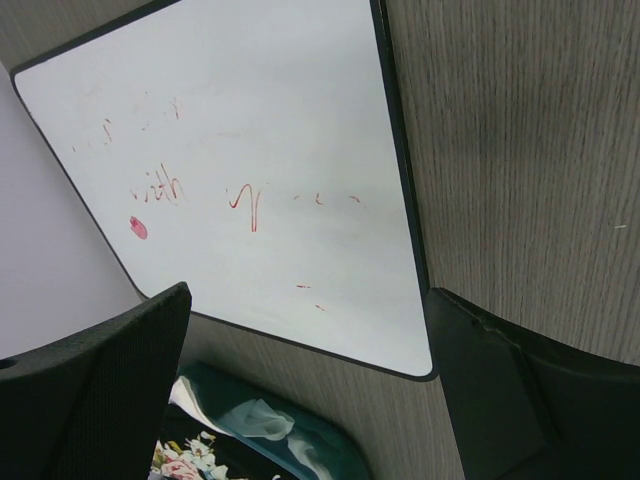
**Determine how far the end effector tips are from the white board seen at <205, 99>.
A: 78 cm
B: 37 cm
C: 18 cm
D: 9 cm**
C

